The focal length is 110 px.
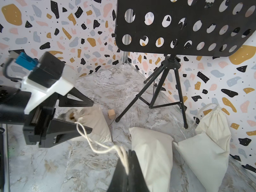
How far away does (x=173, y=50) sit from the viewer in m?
0.29

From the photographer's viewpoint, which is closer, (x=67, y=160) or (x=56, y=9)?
(x=67, y=160)

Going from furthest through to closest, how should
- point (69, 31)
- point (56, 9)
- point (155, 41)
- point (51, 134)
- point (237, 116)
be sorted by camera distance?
1. point (69, 31)
2. point (56, 9)
3. point (237, 116)
4. point (155, 41)
5. point (51, 134)

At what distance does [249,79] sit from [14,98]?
2.048ft

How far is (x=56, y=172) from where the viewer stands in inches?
14.49

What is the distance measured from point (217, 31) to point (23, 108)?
0.45 m

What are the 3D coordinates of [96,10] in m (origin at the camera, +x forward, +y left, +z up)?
(0.561, 0.164, 0.416)

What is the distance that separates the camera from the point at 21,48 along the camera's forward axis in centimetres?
48.1

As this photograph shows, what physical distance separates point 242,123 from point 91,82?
73.0cm

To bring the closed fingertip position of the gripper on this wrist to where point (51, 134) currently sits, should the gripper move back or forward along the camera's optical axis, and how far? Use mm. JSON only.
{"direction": "forward", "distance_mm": 82}

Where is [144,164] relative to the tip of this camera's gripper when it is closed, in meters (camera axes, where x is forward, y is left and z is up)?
(0.237, -0.050, -0.146)

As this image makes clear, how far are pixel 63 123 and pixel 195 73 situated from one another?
0.54 metres

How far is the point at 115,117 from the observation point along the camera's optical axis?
520mm

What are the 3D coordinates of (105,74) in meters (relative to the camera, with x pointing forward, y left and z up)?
(0.716, 0.152, 0.136)

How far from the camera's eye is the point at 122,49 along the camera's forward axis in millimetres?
259

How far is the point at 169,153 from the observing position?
35.8 cm

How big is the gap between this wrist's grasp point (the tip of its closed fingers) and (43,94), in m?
0.15

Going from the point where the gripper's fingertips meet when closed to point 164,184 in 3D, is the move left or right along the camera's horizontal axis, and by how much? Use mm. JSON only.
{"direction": "right", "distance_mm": 96}

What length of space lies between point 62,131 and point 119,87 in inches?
18.84

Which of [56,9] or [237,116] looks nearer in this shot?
[237,116]

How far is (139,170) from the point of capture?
0.07 metres

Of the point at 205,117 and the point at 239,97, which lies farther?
the point at 205,117

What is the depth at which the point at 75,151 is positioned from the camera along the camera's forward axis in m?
0.41

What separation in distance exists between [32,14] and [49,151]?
516 millimetres

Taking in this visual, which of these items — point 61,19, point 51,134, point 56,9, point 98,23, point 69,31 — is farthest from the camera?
point 98,23

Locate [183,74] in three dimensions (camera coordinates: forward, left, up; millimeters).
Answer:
(541, -281, 100)

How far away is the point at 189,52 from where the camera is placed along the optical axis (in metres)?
0.31
